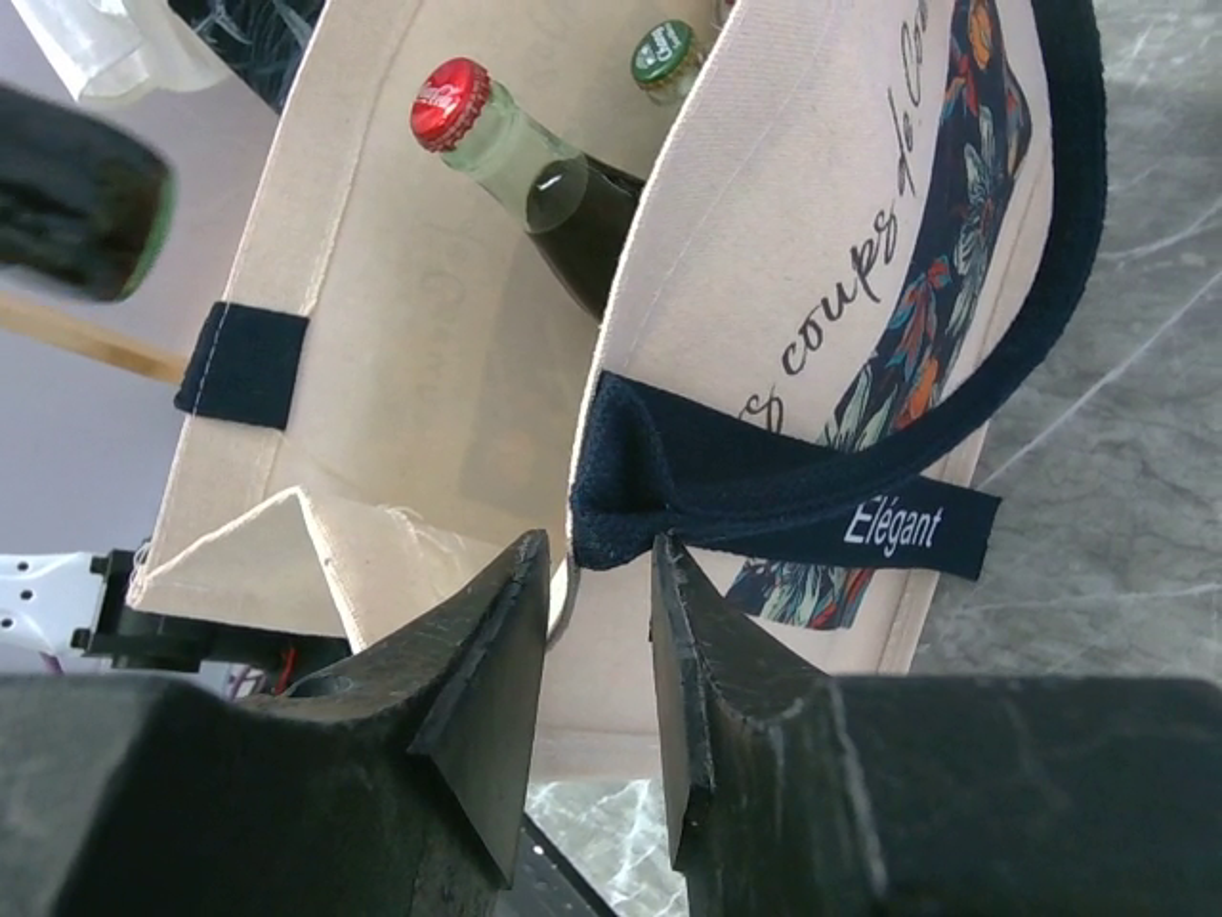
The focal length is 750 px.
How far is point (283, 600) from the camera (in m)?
0.215
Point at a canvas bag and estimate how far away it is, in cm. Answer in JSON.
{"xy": [860, 253], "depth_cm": 18.5}
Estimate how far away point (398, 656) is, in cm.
8.3
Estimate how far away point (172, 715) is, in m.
0.033
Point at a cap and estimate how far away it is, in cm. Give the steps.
Pixel: (451, 96)
Edge pixels: (420, 140), (478, 63)
Span in pixels = √((478 - 420)² + (140 - 63)²) = 96 px
True span ≈ 2.6 cm
Depth = focal length × true span / span in pixels = 750 × 2.6 / 96 = 20.3 cm
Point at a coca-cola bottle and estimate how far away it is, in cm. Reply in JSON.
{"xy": [575, 201], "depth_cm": 24.2}
